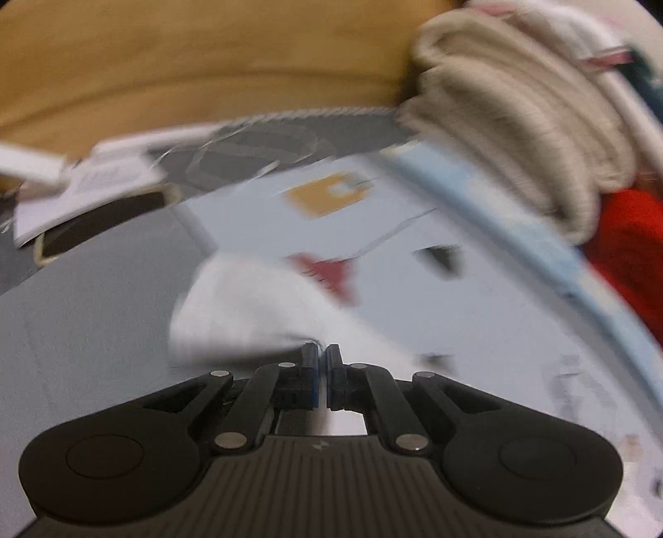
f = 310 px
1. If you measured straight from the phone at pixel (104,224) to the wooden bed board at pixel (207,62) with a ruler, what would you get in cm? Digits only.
30.8
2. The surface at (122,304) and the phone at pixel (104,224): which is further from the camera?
phone at pixel (104,224)
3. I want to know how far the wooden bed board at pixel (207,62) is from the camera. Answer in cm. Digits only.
38.7
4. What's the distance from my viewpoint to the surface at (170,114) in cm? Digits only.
41.9
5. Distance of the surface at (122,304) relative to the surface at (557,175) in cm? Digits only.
75.8
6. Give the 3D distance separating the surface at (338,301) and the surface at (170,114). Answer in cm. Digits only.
41.8
